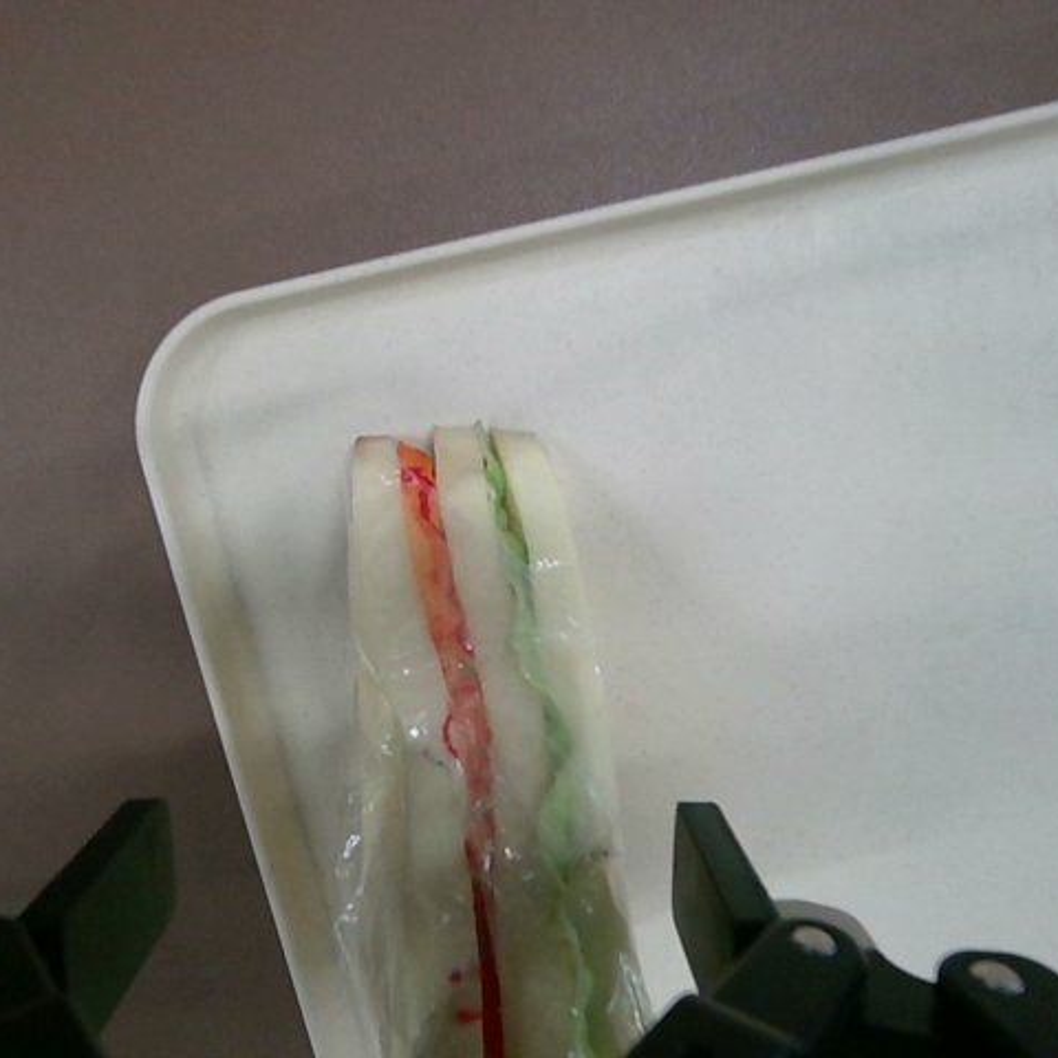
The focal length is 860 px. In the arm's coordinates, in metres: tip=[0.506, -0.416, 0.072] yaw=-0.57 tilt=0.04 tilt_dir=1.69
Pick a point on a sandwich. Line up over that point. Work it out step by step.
Sandwich: at (486, 774)
Where the gripper would land: (429, 814)
Error right in the image ~ 0.011 m
Error up in the image ~ 0.007 m
Image right, in the arm's axes = (cos(yaw), sin(yaw)) = (cos(-0.57), sin(-0.57)) = (0.842, -0.540)
Image up, in the arm's axes = (-sin(yaw), cos(yaw)) = (0.540, 0.842)
Move = error right * image right + error up * image up = 0.011 * (0.842, -0.540) + 0.007 * (0.540, 0.842) = (0.013, 0.000) m
Target = tip + move = (0.506, -0.416) + (0.013, 0.000) = (0.519, -0.416) m
Distance to move = sqrt(0.013**2 + 0.000**2) = 0.013 m
Lined up before the move (within 0.02 m)? 0.013 < 0.02, so yes
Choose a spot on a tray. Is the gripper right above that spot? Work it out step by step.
Tray: at (884, 441)
Where the gripper would land: (429, 814)
Error right in the image ~ 0.112 m
Error up in the image ~ 0.068 m
Image right, in the arm's axes = (cos(yaw), sin(yaw)) = (cos(-0.57), sin(-0.57)) = (0.842, -0.540)
Image up, in the arm's axes = (-sin(yaw), cos(yaw)) = (0.540, 0.842)
Move = error right * image right + error up * image up = 0.112 * (0.842, -0.540) + 0.068 * (0.540, 0.842) = (0.131, -0.003) m
Target = tip + move = (0.506, -0.416) + (0.131, -0.003) = (0.637, -0.419) m
Distance to move = sqrt(0.131**2 + (-0.003)**2) = 0.131 m
Lined up (within 0.02 m)? 0.131 >= 0.02, so no
